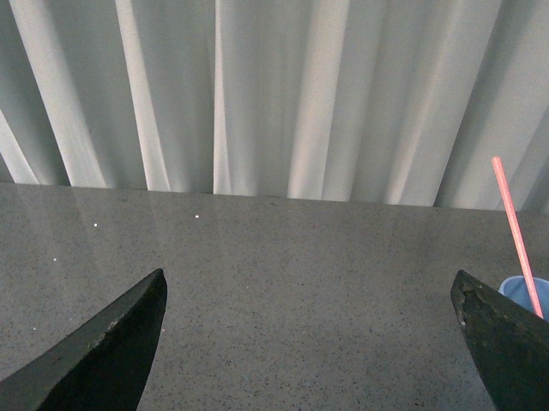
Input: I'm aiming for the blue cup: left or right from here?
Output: right
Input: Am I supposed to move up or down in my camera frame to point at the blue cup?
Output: down
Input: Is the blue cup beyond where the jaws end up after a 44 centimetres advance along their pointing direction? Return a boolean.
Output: False
